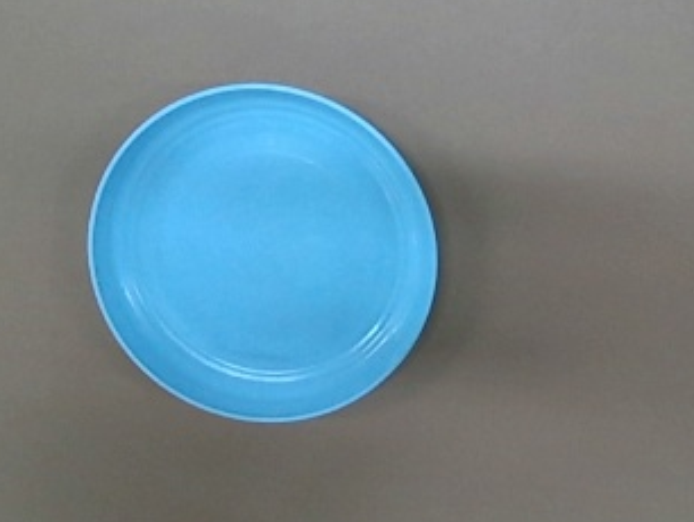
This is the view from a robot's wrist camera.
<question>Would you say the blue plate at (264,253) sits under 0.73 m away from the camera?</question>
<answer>Yes.</answer>
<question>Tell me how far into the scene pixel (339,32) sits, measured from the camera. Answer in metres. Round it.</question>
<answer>0.49 m.</answer>
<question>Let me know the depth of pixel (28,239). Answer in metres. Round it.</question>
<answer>0.53 m.</answer>
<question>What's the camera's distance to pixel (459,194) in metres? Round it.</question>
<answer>0.51 m.</answer>
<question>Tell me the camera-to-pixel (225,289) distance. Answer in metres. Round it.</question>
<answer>0.53 m.</answer>
